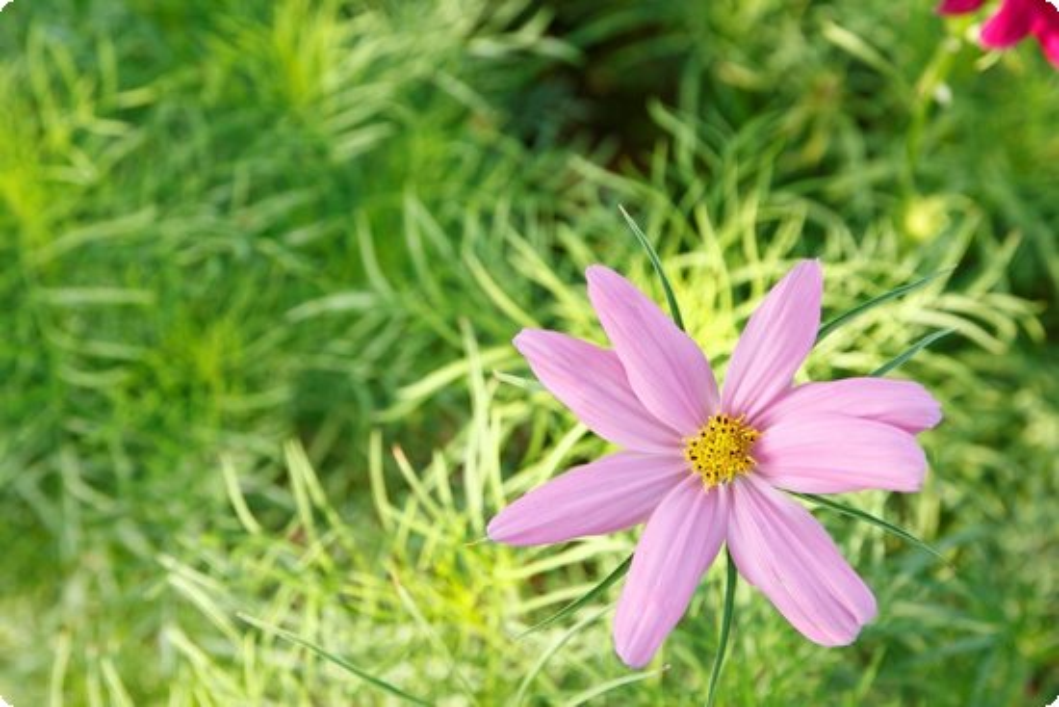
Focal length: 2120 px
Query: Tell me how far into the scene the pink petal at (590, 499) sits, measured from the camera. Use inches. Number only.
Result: 13.9
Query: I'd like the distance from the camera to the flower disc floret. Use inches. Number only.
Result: 14.4
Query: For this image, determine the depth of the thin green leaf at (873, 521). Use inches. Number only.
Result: 13.3
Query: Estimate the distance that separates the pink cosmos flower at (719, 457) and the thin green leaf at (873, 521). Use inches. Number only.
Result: 1.4
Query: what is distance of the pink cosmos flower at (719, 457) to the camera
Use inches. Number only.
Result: 14.4
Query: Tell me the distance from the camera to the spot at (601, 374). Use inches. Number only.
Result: 14.3
